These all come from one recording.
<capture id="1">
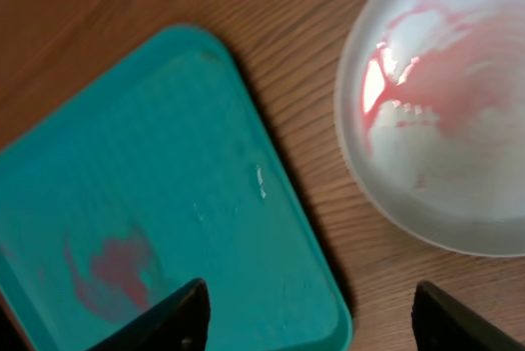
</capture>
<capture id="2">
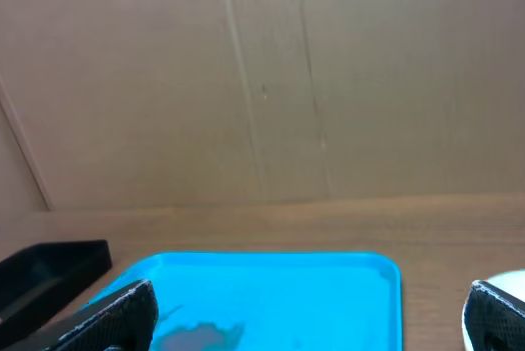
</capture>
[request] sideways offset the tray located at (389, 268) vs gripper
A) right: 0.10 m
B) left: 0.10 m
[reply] A
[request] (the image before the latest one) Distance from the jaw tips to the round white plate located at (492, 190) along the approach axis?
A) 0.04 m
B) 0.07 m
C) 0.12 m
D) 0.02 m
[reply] C
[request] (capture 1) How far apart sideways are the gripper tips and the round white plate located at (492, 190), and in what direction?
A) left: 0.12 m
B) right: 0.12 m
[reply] B
